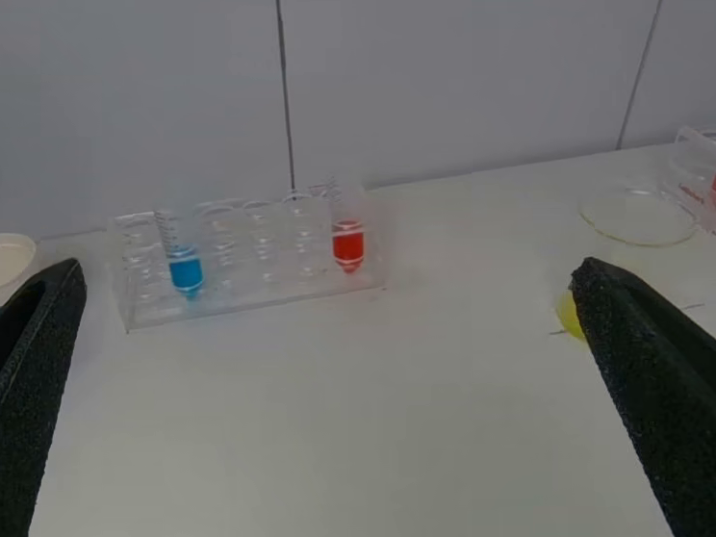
> Who's closer to the camera, the spot at x=693, y=28 or the spot at x=378, y=406? Answer in a sentence.
That's the spot at x=378, y=406.
> Please tell me the depth of the spot at x=84, y=257 as seen from the camera. Use centimeters. Tell me briefly.
Looks like 62.1 centimetres.
> The spot at x=483, y=391 — depth? Use centimeters. Answer in a sentence.
I'd estimate 47.8 centimetres.
